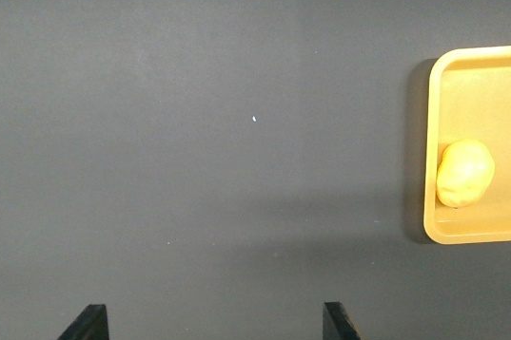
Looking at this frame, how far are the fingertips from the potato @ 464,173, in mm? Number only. 437
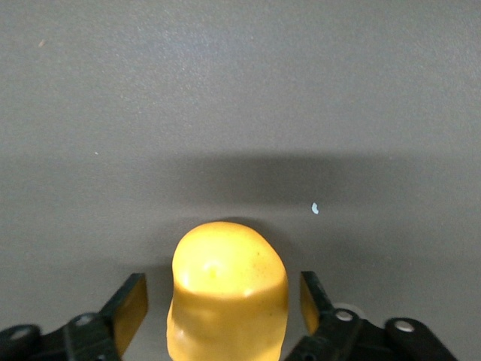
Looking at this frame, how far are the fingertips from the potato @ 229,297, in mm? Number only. 36
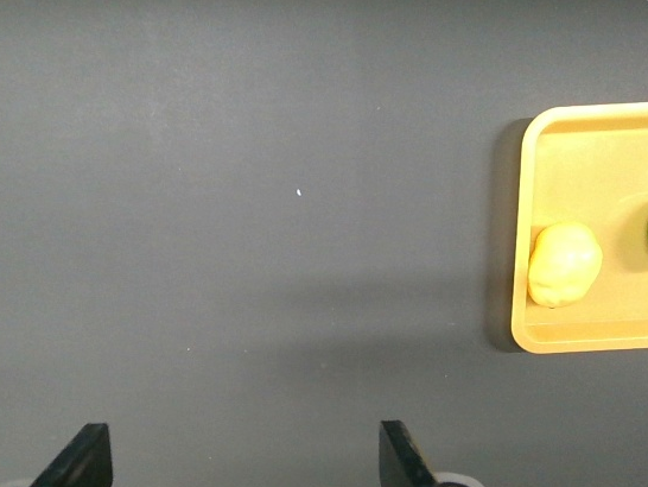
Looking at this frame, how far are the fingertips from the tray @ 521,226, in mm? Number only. 433
